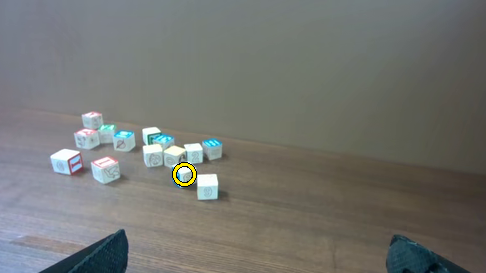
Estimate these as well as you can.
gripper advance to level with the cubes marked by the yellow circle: 302 mm
